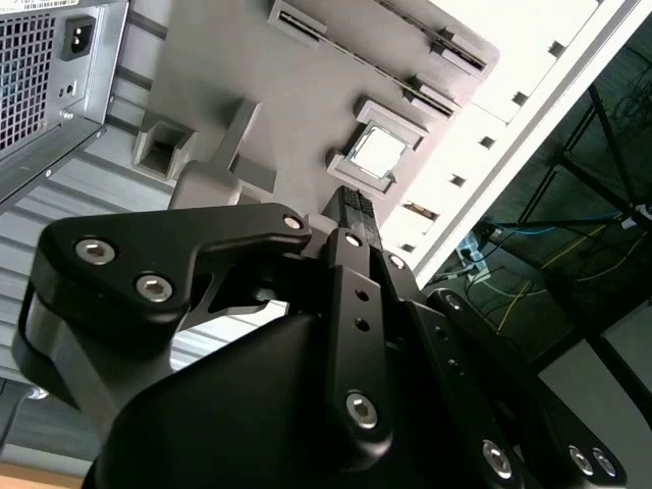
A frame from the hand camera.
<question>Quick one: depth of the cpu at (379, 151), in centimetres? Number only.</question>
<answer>31.6</answer>
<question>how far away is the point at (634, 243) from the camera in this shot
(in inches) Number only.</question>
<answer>55.1</answer>
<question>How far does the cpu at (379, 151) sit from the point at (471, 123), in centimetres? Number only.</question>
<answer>8.1</answer>
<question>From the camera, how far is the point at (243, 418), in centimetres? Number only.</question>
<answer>6.2</answer>
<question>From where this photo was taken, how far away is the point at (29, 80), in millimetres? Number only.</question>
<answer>215</answer>
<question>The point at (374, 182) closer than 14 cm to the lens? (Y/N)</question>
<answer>N.</answer>
